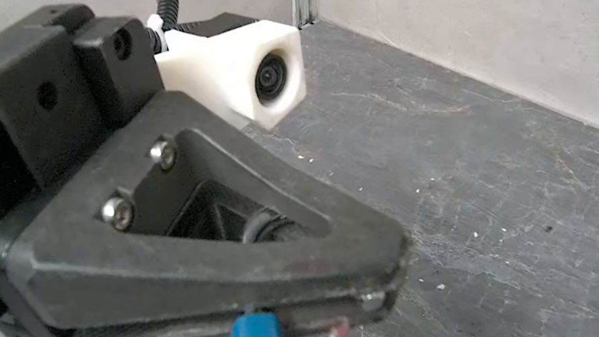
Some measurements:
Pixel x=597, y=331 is 0.0cm above the work surface.
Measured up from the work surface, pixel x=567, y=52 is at 5.2cm.
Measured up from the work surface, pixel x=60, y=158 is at 26.1cm.
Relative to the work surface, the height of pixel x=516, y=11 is 8.0cm.
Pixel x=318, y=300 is 24.0cm above the work surface.
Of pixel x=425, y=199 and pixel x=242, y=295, pixel x=242, y=295 is higher.
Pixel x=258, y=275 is 25.1cm above the work surface.
